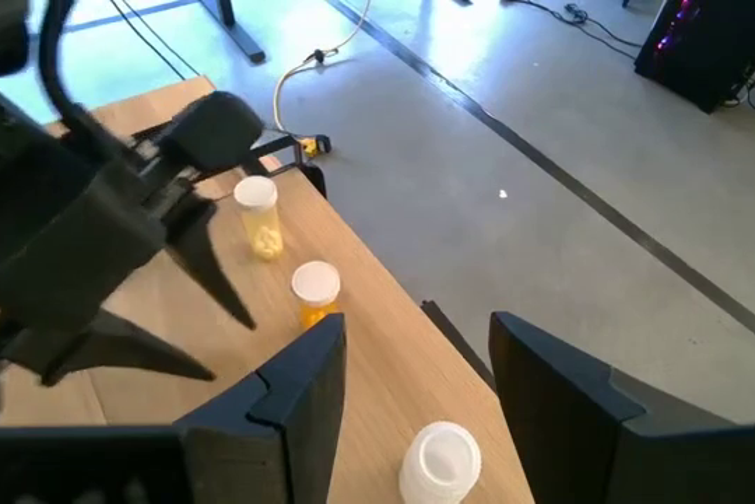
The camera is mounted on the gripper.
With respect to the gripper tips, the lateral displacement of the pale yellow bottle at column 256, row 188 is 9.2 cm to the left.
The distance between the lens and the white cap at column 315, row 280 is 25.2 cm.
Horizontally, the white cap at column 315, row 280 is offset from the gripper to the left.
Depth-wise, along the approach, the pale yellow bottle at column 256, row 188 lies in front of the fingers by 19.2 cm.
